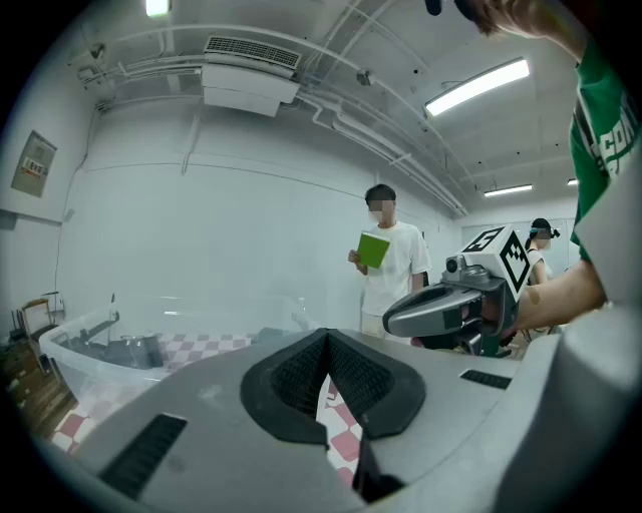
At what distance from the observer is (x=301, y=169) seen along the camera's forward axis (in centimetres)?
174.6

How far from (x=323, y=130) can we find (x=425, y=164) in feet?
7.905

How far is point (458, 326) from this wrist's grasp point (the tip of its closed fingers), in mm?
128

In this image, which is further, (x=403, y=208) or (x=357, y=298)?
(x=403, y=208)

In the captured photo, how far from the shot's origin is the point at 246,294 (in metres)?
1.466

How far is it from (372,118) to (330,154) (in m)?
1.048

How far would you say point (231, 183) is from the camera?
1375 millimetres

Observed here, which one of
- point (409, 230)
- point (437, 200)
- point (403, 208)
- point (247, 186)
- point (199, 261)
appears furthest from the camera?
point (437, 200)

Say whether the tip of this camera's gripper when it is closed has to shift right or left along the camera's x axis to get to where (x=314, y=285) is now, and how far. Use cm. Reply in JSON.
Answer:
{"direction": "left", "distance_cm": 12.3}

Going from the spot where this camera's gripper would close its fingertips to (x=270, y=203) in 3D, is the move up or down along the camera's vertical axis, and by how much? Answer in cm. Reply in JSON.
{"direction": "up", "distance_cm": 62.8}

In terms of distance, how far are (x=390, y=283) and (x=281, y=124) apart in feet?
7.404

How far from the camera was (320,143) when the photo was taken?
1.865 m

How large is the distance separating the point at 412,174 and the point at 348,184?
1272 millimetres

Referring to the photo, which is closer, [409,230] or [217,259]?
[409,230]

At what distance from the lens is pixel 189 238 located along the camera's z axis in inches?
46.88

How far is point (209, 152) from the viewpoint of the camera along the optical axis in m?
1.236

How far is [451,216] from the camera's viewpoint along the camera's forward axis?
4006mm

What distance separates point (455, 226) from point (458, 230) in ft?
0.563

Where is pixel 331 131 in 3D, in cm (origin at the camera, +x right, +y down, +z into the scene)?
(11.7, -191.2, 195.2)

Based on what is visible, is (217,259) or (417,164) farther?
(417,164)

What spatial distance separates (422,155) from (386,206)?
9.643 feet

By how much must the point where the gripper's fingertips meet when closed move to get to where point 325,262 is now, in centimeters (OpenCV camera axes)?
(1.2, 2.7, 178.5)

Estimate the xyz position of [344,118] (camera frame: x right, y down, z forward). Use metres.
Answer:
(0.229, -1.528, 1.340)

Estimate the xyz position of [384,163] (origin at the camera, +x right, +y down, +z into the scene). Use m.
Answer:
(1.134, -1.720, 2.472)

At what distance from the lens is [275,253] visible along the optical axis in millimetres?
1614

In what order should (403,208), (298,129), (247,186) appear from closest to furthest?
(247,186) < (298,129) < (403,208)

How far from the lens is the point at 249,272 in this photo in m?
1.484
